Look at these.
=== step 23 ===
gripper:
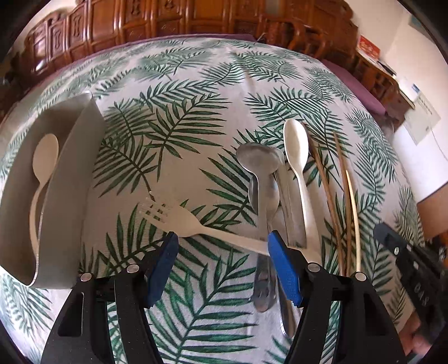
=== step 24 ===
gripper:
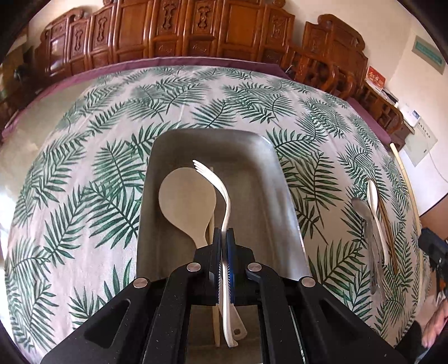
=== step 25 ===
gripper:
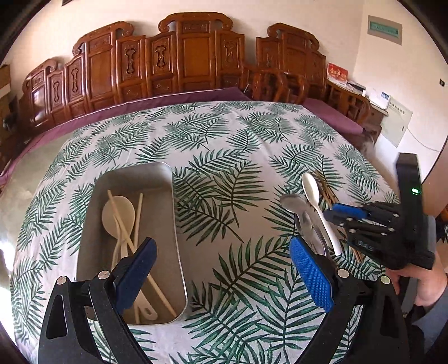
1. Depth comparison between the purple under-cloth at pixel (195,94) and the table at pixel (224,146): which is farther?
the purple under-cloth
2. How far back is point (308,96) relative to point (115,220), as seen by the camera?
around 1002 millimetres
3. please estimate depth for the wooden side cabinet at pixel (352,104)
around 932 millimetres
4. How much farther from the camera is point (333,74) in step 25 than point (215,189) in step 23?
957 millimetres
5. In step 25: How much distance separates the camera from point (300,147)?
around 389 millimetres
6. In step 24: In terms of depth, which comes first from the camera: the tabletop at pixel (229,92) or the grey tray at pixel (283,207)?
the grey tray
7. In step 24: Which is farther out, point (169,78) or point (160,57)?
point (160,57)
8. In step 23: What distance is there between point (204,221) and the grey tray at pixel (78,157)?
around 134 millimetres
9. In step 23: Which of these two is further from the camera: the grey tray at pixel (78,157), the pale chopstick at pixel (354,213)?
the pale chopstick
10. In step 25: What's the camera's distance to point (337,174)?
around 330 millimetres
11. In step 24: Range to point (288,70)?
around 828 millimetres
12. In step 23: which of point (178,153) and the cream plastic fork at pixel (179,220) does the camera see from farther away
point (178,153)
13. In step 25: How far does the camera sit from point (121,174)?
around 226 millimetres
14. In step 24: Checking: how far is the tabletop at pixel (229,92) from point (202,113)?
around 113 millimetres
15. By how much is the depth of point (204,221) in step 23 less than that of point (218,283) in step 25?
41 millimetres
